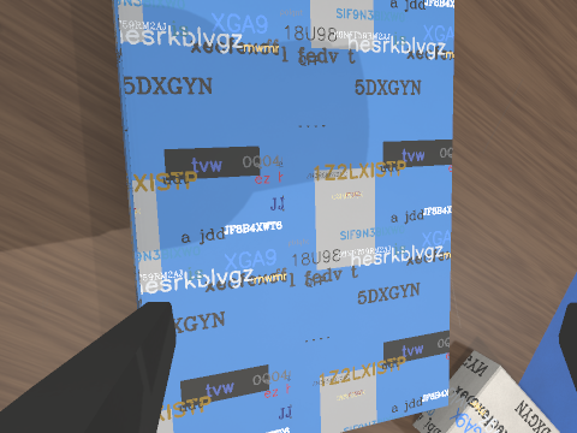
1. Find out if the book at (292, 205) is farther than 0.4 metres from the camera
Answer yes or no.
no
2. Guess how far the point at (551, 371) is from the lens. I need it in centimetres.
27.9 centimetres
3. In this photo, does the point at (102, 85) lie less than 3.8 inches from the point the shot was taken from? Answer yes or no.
no
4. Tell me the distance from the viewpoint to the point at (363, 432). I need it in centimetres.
24.5 centimetres
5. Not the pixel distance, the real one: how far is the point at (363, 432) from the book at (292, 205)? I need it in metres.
0.116 metres
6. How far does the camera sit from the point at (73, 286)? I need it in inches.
7.8 inches
